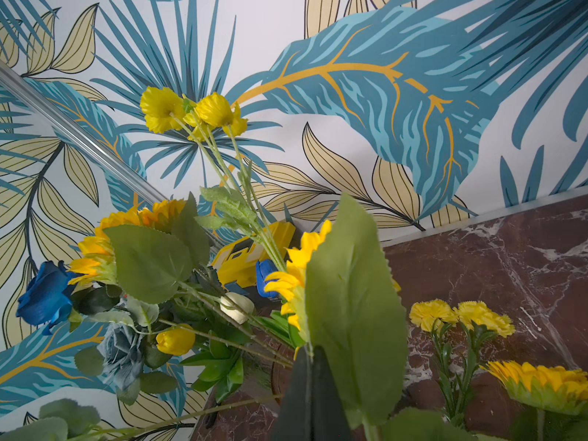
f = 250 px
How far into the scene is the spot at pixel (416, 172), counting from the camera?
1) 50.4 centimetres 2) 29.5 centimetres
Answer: 1
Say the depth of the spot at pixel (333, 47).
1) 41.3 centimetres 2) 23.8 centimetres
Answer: 1
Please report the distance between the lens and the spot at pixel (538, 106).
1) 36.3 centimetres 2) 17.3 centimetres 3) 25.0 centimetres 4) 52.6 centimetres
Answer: 1
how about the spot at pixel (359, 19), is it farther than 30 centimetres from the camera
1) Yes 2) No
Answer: 1
